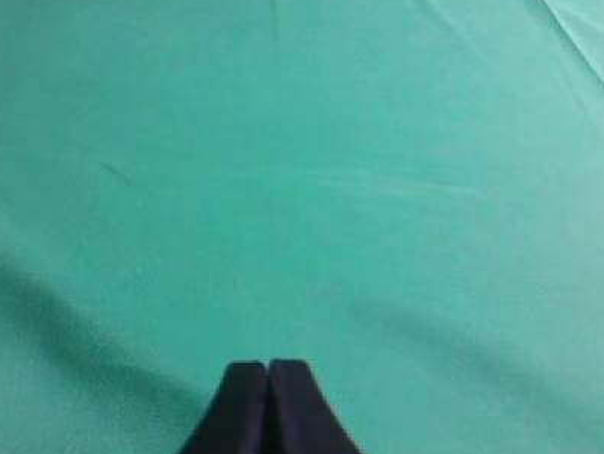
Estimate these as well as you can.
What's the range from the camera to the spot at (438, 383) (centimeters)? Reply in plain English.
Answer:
Measured from the camera, the spot at (438, 383) is 26.4 centimeters away.
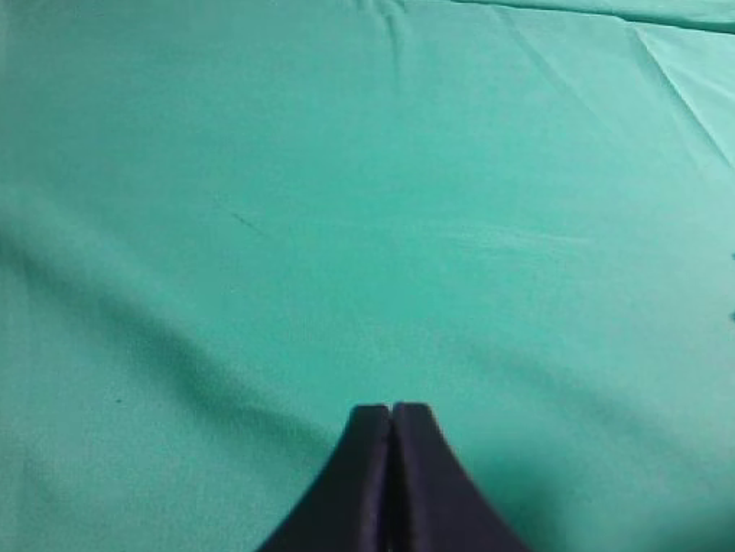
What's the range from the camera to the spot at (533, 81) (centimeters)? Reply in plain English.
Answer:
Measured from the camera, the spot at (533, 81) is 46.4 centimeters away.
